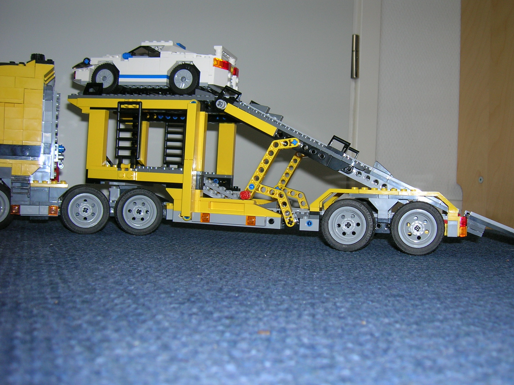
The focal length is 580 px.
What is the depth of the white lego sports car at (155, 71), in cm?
55.5
